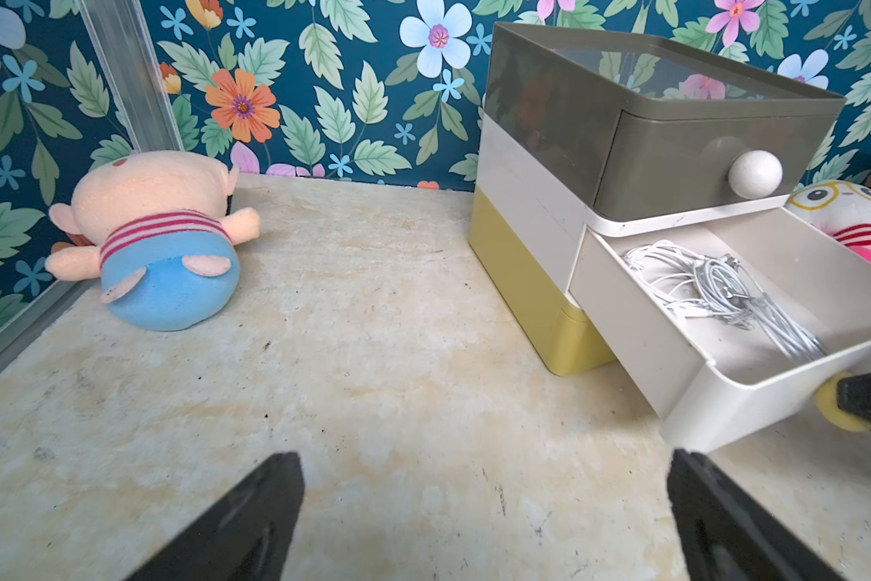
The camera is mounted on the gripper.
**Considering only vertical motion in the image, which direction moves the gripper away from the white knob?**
down

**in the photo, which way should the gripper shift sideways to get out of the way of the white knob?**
left

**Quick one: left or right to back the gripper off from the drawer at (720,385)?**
left

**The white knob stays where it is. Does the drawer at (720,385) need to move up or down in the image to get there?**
up

